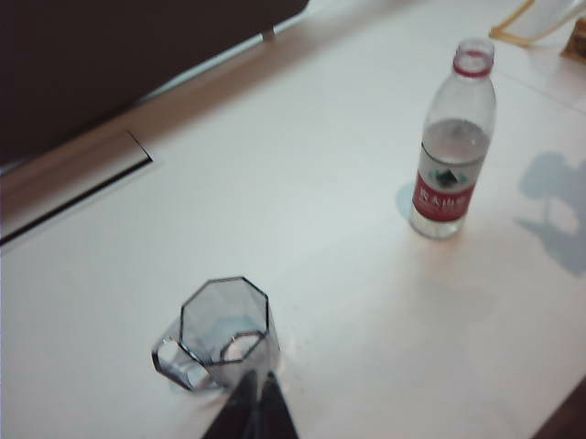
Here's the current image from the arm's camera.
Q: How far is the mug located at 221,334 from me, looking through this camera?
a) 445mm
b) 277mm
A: a
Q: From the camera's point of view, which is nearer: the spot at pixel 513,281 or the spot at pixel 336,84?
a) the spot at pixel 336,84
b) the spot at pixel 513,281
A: b
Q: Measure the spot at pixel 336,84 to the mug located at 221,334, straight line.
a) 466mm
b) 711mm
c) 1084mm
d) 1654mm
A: a
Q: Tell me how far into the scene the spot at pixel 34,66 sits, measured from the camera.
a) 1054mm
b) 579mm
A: b
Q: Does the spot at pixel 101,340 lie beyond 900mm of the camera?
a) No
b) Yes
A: a
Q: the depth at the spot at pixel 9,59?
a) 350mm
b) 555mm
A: b
